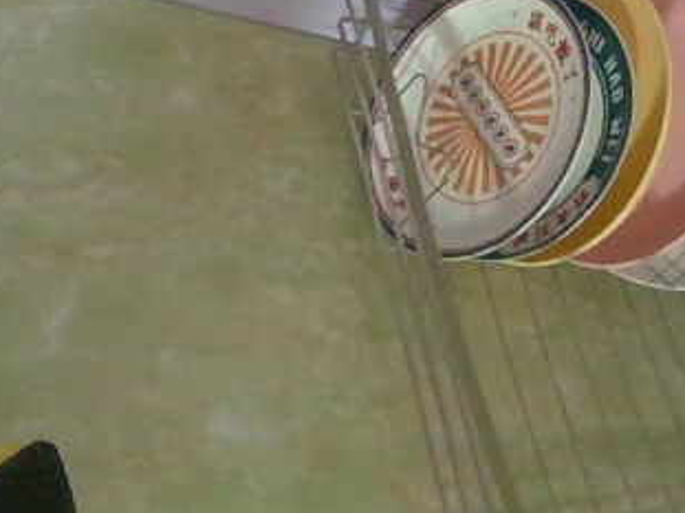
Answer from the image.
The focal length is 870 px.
depth of the surface at <650, 186>
Use a full sentence.
=> The camera is separated from the surface at <650, 186> by 507 millimetres.
For this image, determine the depth of the surface at <164, 254>. Use a full sentence.
=> The picture puts the surface at <164, 254> at a depth of 511 millimetres.
Find the depth of the surface at <657, 353>. Use a full sentence.
=> The distance between the lens and the surface at <657, 353> is 623 millimetres.
Compared with the surface at <318, 483>, is the surface at <527, 282> farther from the camera? Reply YES or NO.
=> YES
camera to the surface at <672, 135> distance pls
Use a full sentence.
=> The camera sees the surface at <672, 135> at a depth of 543 millimetres.
How far does the camera sit from the surface at <573, 304>? Use a full sentence.
=> In this image, the depth of the surface at <573, 304> is roughly 615 millimetres.
